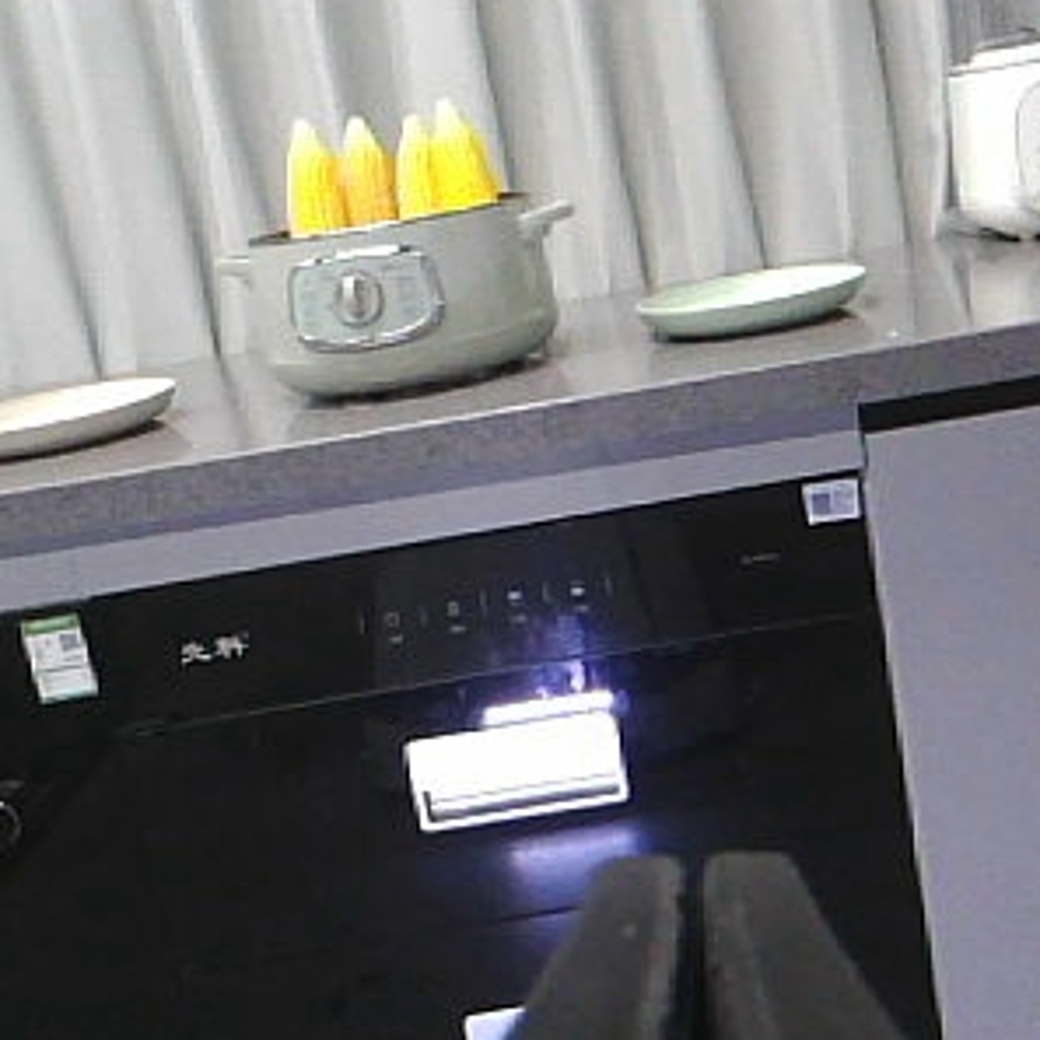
width (the pot near (421, 299)): 0.4 feet.
